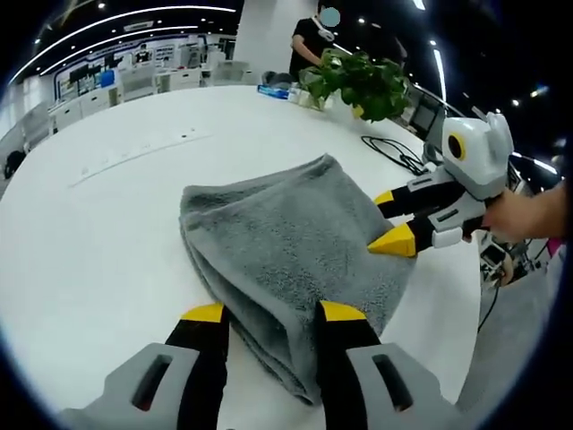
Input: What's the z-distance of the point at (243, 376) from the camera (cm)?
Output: 9 cm
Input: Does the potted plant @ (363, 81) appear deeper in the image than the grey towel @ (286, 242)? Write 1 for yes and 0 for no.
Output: 1
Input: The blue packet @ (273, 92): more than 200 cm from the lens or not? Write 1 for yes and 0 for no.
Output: 0
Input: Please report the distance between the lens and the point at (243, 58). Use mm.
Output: 2527 mm
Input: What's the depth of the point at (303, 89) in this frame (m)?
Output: 0.57 m
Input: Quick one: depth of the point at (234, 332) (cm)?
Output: 11 cm
